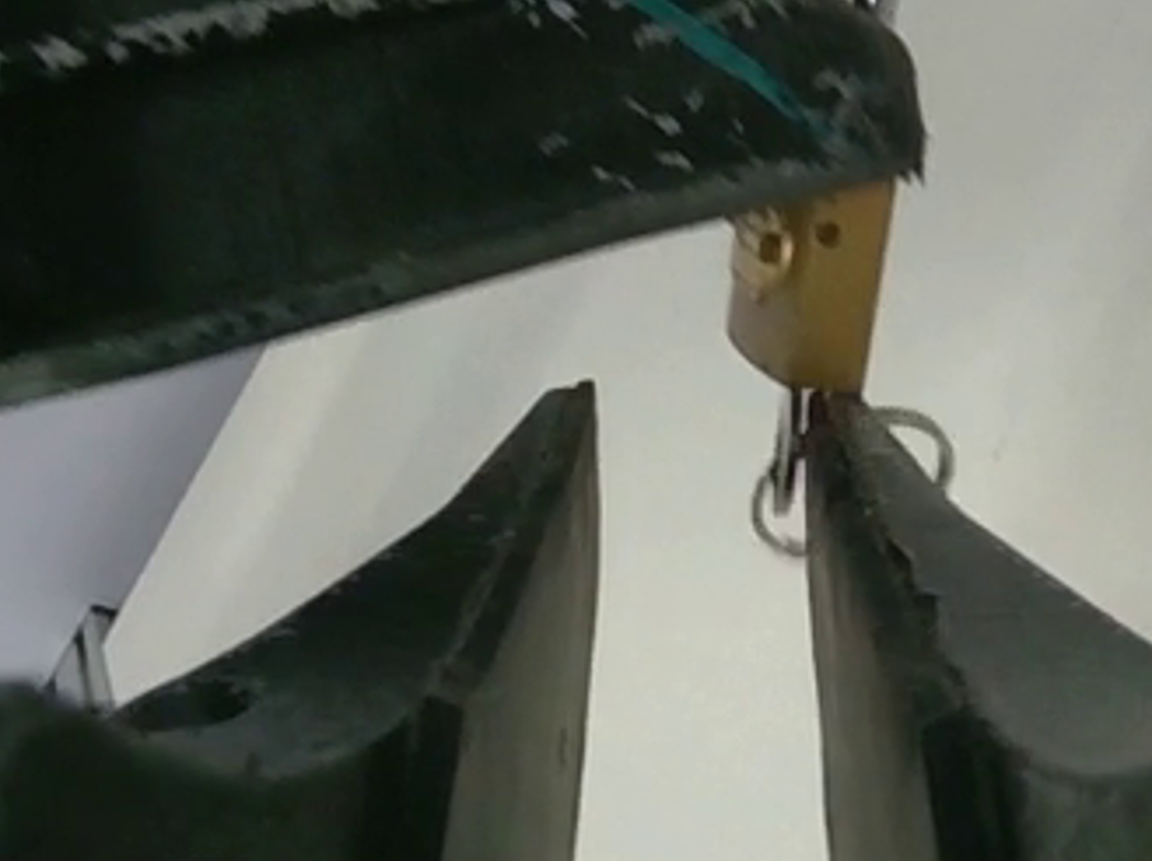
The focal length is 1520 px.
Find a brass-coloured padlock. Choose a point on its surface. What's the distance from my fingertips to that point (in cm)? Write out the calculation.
Where the fingertips would meet: pixel (697, 414), depth: about 15.0 cm
Brass-coloured padlock: pixel (810, 253), depth: about 13.7 cm
Forward = object depth - fingertip depth = 13.7 - 15.0 = -1.3 cm
Right of the fingertips: about 1.0 cm
Down from the fingertips: about -1.6 cm
Straight-line distance = sqrt(forward^2 + right^2 + down^2) = sqrt((-1.3)^2 + 1.0^2 + (-1.6)^2) = 2.3 cm
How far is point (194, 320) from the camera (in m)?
0.12
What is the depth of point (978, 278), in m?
0.37
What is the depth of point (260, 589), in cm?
61.4
